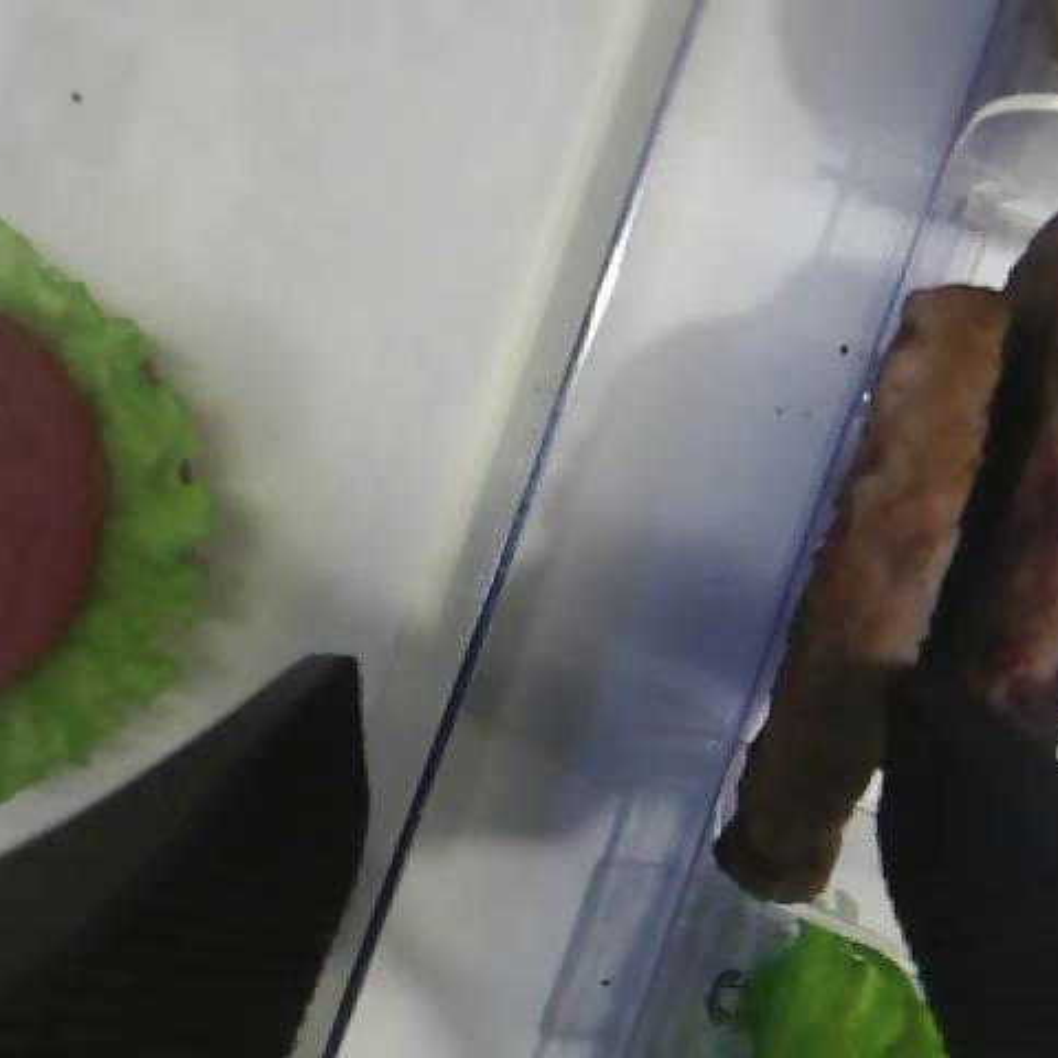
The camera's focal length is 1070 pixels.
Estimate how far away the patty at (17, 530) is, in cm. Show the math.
Real size ~ 6.6 cm
Edge pixels: (17, 327), (17, 675)
Apparent size = 675 - 327 = 348 px
Depth = focal length * real size / apparent size = 1070 * 6.6 / 348 = 20.3 cm
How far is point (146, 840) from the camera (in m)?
0.078
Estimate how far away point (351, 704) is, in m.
0.116
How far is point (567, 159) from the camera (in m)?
0.220
